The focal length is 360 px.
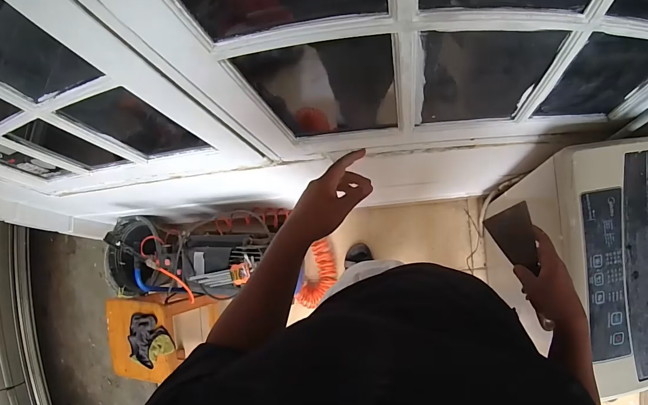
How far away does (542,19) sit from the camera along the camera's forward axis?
31.1 cm

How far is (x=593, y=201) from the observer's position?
1.666 ft

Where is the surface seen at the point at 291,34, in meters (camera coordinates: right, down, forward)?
(-0.039, -0.184, 0.365)

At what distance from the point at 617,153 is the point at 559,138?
0.179m

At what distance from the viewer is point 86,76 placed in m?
0.399

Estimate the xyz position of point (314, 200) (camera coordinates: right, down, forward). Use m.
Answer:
(-0.013, -0.002, 0.483)

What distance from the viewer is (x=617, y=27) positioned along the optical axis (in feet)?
0.948

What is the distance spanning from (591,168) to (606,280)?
206mm

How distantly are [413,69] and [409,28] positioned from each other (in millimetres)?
100

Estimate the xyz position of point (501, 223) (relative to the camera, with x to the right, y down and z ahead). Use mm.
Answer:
(259, 33, 483)

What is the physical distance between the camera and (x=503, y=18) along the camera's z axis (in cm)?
32.1

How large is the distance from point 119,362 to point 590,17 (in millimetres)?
1449

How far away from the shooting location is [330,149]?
29.51 inches

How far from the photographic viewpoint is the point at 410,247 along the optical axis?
1.362 m

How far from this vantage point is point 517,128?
646 mm

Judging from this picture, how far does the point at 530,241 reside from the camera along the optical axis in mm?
459
